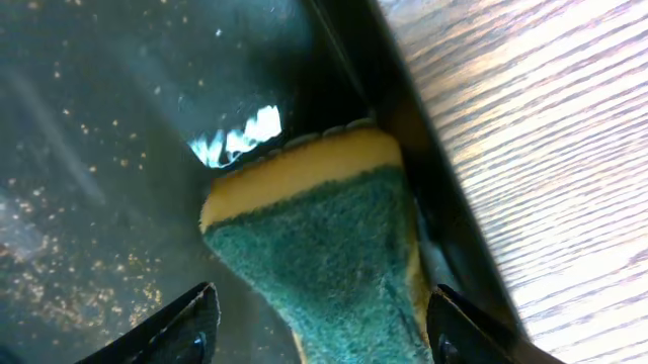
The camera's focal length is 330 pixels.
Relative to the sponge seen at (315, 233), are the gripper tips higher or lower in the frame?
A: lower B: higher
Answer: A
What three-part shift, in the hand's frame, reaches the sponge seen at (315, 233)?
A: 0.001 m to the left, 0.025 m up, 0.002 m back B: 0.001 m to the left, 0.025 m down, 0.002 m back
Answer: A
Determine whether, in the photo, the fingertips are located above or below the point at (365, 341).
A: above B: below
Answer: A
